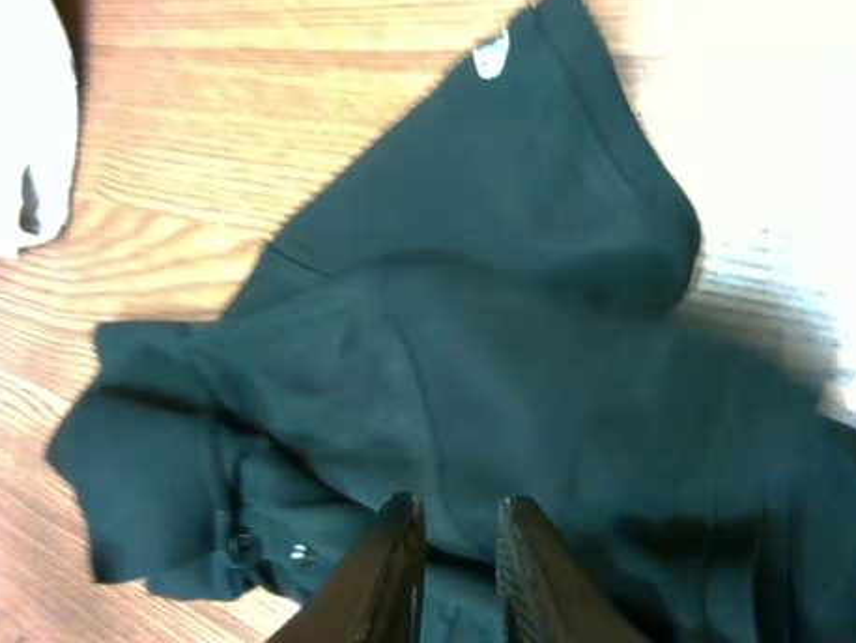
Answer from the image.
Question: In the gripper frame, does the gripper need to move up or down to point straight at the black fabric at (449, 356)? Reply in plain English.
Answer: In the end effector's frame, pointing straight at the black fabric at (449, 356) requires the gripper to move down.

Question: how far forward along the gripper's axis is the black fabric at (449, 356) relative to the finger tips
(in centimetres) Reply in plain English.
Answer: The along-axis distance from the fingertips to the black fabric at (449, 356) works out to 13.5 cm.

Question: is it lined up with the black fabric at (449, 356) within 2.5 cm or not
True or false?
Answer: false

